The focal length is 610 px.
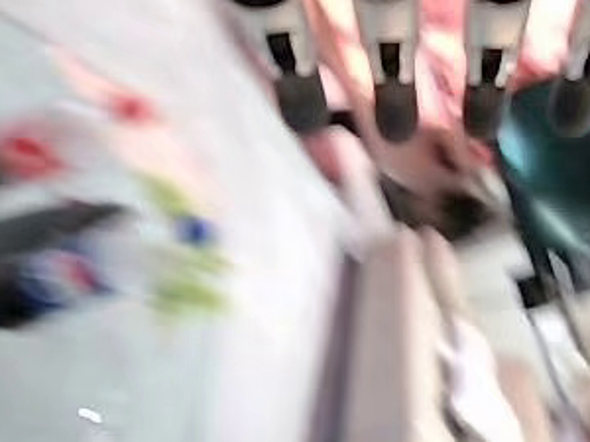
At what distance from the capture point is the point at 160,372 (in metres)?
0.82

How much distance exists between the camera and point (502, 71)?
0.17 metres

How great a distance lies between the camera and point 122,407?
74.7cm

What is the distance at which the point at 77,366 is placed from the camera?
711mm

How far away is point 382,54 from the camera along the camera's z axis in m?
0.15

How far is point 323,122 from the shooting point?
0.17m

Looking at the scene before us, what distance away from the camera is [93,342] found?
0.74m
